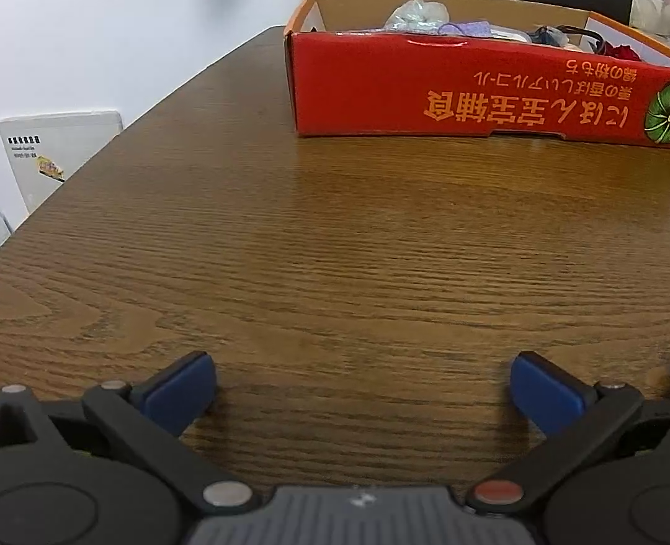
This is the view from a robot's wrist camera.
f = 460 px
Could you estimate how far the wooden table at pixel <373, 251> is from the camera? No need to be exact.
I'd say 8 inches.

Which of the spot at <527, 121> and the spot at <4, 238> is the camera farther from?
The spot at <4, 238> sits farther back.

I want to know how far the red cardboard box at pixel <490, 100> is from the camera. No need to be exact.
I'd say 11 inches.

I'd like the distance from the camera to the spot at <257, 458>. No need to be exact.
It's about 5 inches away.

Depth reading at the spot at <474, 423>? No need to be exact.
Maybe 6 inches.

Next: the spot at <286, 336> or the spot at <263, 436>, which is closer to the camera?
The spot at <263, 436>, by the look of it.

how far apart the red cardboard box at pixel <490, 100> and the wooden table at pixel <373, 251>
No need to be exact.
Straight line: 6 inches.

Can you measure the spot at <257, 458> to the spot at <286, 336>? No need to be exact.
Roughly 2 inches in a straight line.

